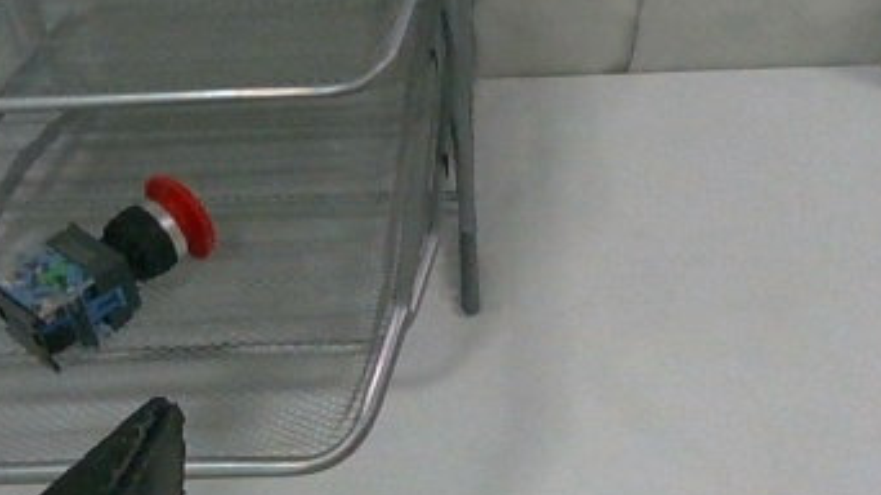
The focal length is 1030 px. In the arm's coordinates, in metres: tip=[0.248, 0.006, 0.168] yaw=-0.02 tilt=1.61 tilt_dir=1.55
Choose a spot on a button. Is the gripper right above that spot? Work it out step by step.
Button: at (99, 264)
Where the gripper would land: below the picture
Error right in the picture: about -0.152 m
Error up in the picture: about 0.234 m
Picture right, in the arm's axes = (cos(yaw), sin(yaw)) = (cos(-0.02), sin(-0.02)) = (1.000, -0.020)
Picture up, in the arm's axes = (-sin(yaw), cos(yaw)) = (0.020, 1.000)
Move = error right * picture right + error up * picture up = -0.152 * (1.000, -0.020) + 0.234 * (0.020, 1.000) = (-0.147, 0.237) m
Goal = tip + move = (0.248, 0.006) + (-0.147, 0.237) = (0.101, 0.243) m
Distance to move = sqrt((-0.147)^2 + 0.237^2) = 0.279 m
Lined up (within 0.02 m)? 0.279 >= 0.02, so no
